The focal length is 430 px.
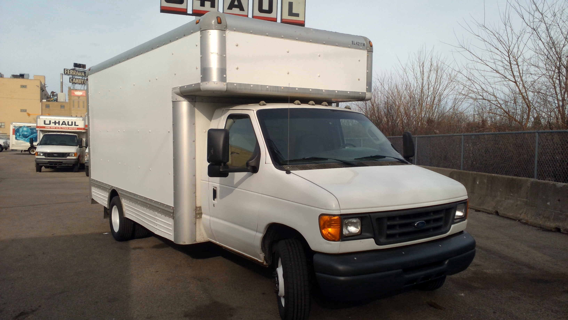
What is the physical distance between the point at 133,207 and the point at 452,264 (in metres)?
4.63

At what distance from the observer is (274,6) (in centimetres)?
1432

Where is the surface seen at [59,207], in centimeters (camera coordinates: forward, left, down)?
(1045, 544, 115)

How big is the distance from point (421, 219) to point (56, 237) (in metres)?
6.33

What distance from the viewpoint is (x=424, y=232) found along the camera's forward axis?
398 centimetres

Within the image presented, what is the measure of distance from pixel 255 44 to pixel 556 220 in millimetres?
6372

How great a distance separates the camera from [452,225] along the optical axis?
4.21 m

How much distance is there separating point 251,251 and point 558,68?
911 centimetres

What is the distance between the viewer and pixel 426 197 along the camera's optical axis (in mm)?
3938

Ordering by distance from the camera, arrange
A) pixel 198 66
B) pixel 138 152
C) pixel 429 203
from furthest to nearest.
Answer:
pixel 138 152 > pixel 198 66 > pixel 429 203

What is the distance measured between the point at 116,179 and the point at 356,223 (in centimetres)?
494

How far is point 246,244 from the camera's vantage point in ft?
15.2

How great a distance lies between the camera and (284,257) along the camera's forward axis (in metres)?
3.95

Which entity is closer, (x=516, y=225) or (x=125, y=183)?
(x=125, y=183)

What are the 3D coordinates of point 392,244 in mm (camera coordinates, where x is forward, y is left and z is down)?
(3744, -942, 730)

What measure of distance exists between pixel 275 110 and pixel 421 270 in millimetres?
2247

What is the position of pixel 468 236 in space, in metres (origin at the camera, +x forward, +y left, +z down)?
(4.41, -1.89, 0.78)

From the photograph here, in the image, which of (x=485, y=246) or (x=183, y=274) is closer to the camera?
(x=183, y=274)

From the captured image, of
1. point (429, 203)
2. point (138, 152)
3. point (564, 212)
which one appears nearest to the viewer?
point (429, 203)

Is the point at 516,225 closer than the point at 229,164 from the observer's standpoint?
No

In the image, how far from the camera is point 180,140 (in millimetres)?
5195

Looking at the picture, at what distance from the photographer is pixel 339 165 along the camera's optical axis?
4.34m

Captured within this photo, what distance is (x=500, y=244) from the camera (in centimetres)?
696
